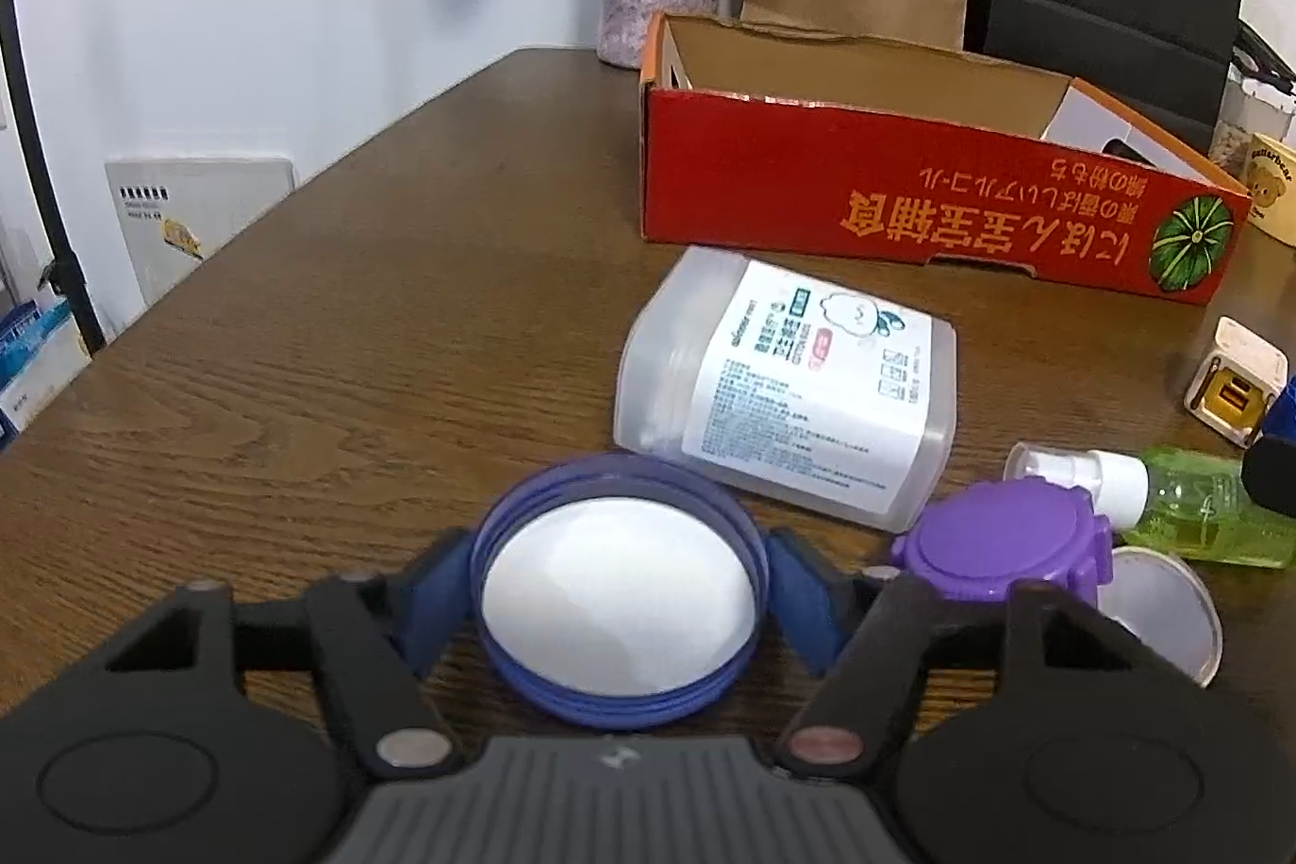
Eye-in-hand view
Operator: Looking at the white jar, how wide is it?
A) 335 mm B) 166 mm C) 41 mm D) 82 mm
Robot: D
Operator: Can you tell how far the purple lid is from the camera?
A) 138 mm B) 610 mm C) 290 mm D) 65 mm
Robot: A
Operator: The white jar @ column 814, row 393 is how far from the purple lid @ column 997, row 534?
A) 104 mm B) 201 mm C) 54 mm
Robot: C
